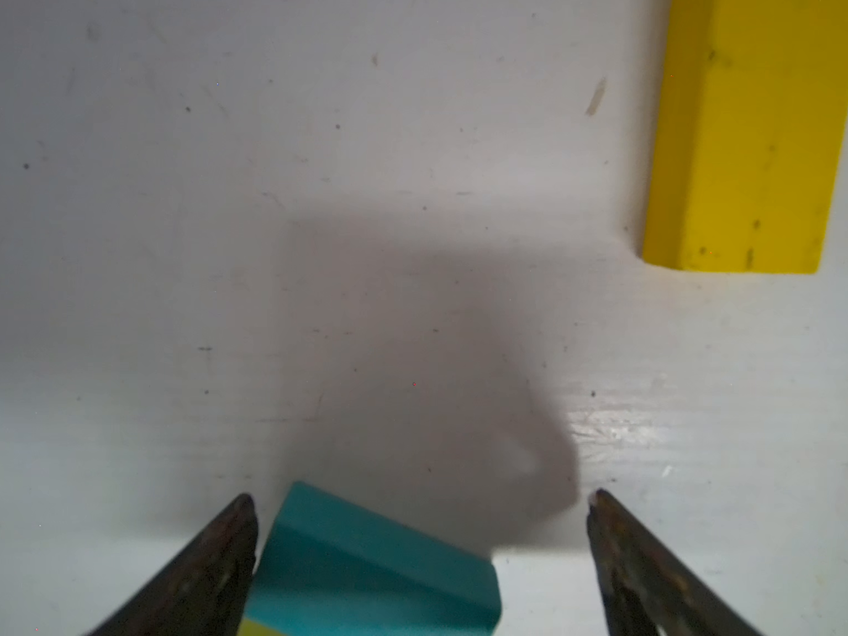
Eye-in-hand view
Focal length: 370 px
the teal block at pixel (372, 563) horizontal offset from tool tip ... 1.1 centimeters to the left.
